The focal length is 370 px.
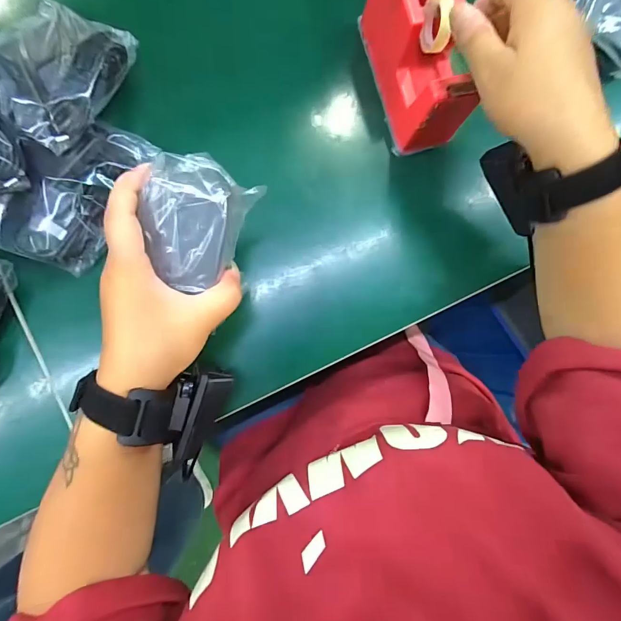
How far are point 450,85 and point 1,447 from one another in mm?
720

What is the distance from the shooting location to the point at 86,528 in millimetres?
247

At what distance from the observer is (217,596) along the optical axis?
0.215 m

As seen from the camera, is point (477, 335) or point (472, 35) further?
point (477, 335)

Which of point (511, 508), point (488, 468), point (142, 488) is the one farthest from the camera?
point (142, 488)

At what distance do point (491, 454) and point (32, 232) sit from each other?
14.30 inches

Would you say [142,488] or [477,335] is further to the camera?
[477,335]

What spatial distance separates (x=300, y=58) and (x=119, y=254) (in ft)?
0.894

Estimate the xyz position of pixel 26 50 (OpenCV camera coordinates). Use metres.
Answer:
(-0.195, -0.179, 0.261)

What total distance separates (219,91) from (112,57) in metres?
0.092

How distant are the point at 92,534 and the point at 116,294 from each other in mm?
167

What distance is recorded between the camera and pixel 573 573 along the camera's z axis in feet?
0.488

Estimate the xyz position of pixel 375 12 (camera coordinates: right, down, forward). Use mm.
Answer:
(54, -248, 311)

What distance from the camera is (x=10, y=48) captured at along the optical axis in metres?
0.259

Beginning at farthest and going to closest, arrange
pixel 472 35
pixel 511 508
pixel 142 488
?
pixel 142 488 → pixel 472 35 → pixel 511 508

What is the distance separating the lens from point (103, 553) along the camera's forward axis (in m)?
0.257

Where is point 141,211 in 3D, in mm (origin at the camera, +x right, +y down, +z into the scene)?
(-101, -59, 224)

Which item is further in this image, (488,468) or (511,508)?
(488,468)

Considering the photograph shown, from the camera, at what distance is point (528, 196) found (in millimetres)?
272

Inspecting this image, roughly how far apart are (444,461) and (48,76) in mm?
366

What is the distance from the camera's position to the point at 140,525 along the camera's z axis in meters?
0.269

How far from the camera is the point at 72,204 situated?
0.284 m

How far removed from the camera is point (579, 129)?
207 mm
